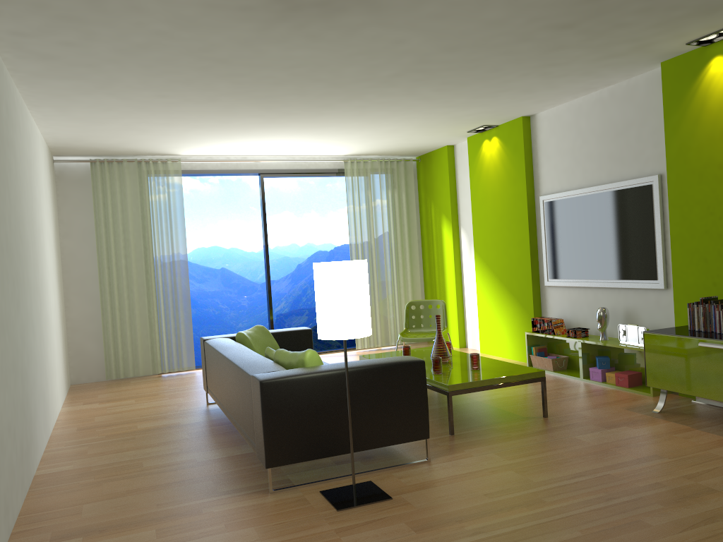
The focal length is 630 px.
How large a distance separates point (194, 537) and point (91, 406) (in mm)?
3588

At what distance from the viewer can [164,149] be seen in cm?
713

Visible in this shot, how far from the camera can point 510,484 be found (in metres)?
3.33

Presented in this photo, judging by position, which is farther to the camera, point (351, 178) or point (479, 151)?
point (351, 178)

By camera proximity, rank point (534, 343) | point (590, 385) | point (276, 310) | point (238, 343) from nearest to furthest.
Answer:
1. point (238, 343)
2. point (590, 385)
3. point (534, 343)
4. point (276, 310)

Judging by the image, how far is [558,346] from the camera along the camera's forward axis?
6.40m

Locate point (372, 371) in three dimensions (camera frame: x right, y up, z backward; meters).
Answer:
(0.06, -0.58, -3.62)

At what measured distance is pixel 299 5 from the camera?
3.39 metres

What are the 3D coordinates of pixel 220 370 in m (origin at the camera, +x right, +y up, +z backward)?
(-1.06, -0.75, -4.72)

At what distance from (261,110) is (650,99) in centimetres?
331

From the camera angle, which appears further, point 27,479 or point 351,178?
point 351,178

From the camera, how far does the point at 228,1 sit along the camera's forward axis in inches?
129

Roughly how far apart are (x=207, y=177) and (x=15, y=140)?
387 inches

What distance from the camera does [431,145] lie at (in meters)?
8.03

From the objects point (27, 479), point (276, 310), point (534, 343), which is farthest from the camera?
point (276, 310)

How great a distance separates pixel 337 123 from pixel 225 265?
8.29 meters

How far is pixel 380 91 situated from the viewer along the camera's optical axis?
524 cm

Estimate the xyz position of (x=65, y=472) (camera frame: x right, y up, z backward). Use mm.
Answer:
(-1902, -1295, -4021)

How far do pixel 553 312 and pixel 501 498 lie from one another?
364 cm

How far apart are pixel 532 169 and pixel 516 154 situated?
0.24 m

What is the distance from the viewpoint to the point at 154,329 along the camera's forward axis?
24.5ft

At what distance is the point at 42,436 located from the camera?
14.7ft
